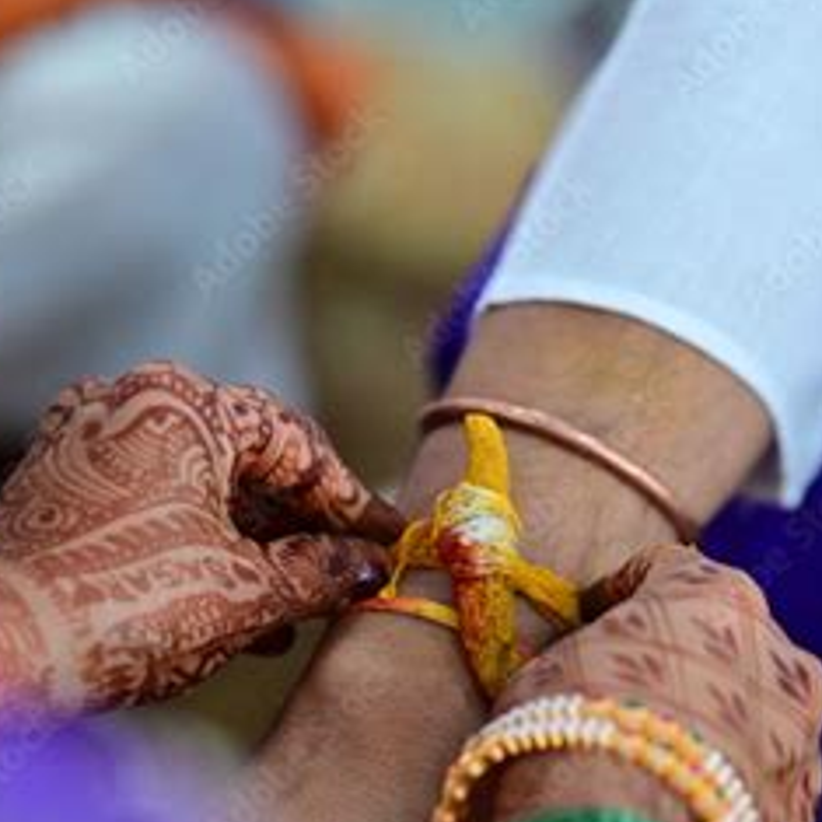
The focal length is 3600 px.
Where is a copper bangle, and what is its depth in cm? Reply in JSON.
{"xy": [571, 445], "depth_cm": 82.9}
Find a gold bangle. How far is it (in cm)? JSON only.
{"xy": [627, 746], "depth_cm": 69.8}
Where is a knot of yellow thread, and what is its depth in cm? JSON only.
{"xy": [480, 564], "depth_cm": 77.9}
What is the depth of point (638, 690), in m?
0.710
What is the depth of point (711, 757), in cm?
69.9
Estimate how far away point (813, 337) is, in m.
0.855
